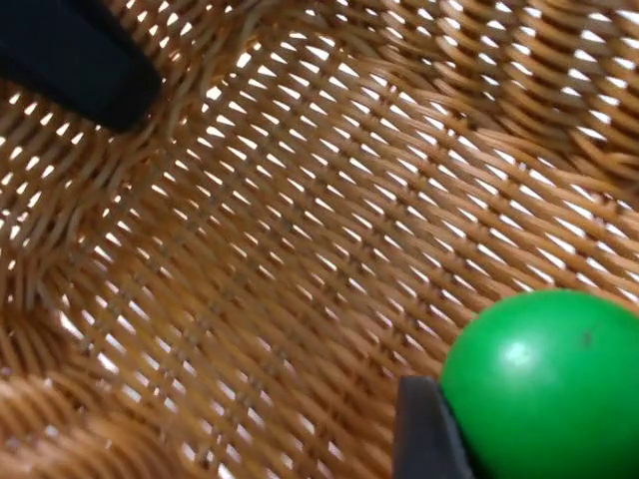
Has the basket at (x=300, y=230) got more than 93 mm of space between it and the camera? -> Yes
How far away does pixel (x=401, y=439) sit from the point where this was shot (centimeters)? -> About 9.4 cm from the camera.
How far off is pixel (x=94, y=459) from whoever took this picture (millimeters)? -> Roughly 139 mm from the viewpoint.
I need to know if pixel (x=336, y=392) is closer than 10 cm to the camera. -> No
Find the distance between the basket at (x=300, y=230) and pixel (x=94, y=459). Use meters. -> Around 0.082 m.
